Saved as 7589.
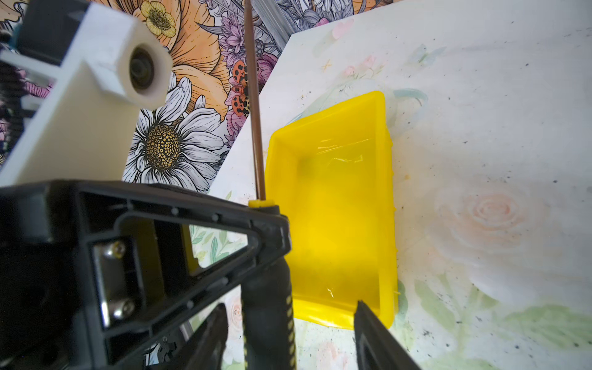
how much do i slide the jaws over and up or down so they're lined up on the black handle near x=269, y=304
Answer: 8 millimeters left, 3 millimeters up.
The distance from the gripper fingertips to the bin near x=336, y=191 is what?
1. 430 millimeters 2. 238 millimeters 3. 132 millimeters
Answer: 2
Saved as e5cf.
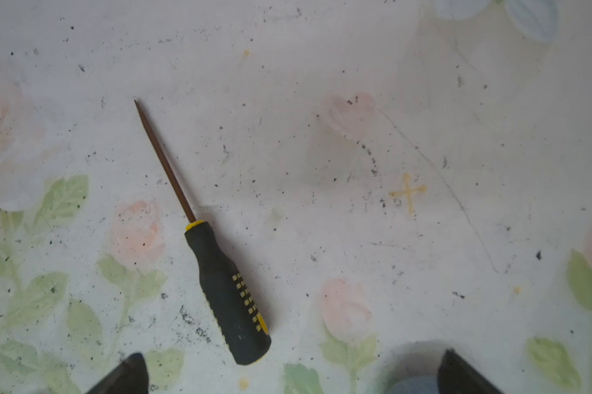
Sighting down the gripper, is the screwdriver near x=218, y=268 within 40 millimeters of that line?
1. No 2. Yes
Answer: 1
